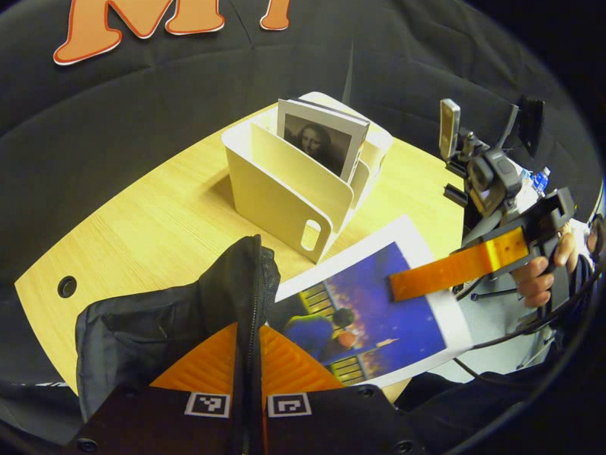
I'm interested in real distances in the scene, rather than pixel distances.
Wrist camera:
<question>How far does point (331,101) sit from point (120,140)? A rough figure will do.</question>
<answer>about 19 in</answer>
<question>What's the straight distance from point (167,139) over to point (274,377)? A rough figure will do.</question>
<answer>about 23 in</answer>
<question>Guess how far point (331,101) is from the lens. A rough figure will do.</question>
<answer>about 20 in</answer>
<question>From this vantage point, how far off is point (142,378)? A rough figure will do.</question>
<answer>about 8 in</answer>
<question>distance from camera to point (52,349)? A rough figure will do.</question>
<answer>about 8 in</answer>
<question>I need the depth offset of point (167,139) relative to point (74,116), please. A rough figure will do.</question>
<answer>about 10 in</answer>
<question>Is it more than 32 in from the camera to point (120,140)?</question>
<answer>no</answer>
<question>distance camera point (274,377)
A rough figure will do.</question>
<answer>about 3 in</answer>
